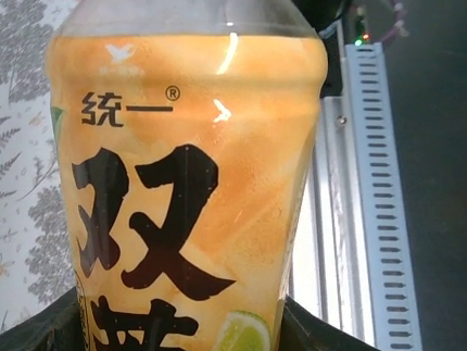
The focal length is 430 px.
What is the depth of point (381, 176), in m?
0.422
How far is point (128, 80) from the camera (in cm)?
7.0
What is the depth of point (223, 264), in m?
0.081
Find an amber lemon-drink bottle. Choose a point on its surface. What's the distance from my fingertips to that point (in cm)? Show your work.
Where the fingertips would meet: at (179, 290), depth ≈ 14.9 cm
Amber lemon-drink bottle: at (186, 78), depth ≈ 6.8 cm
Forward = object depth - fingertip depth = 6.8 - 14.9 = -8.1 cm
Right of the fingertips ≈ 0.0 cm
Down from the fingertips ≈ -4.4 cm
Total distance = sqrt(forward^2 + right^2 + down^2) = sqrt((-8.1)^2 + 0.0^2 + (-4.4)^2) = 9.2 cm
